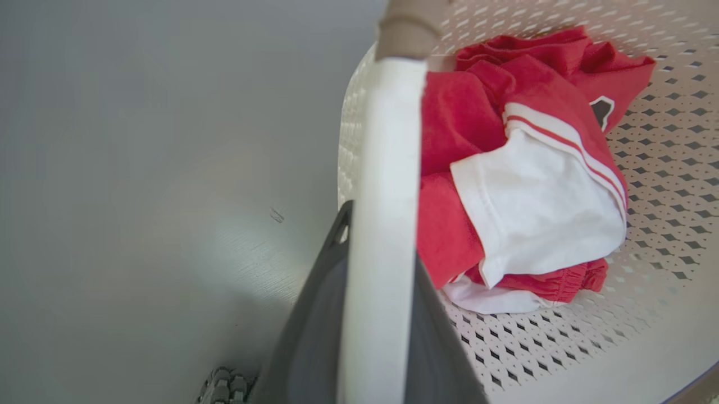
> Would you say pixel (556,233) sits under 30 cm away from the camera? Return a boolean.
true
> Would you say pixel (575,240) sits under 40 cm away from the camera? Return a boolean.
true
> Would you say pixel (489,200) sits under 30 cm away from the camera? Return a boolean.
true
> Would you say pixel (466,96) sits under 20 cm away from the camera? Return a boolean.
true
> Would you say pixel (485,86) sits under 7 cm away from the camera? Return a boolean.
false
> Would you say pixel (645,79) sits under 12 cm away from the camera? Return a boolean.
false
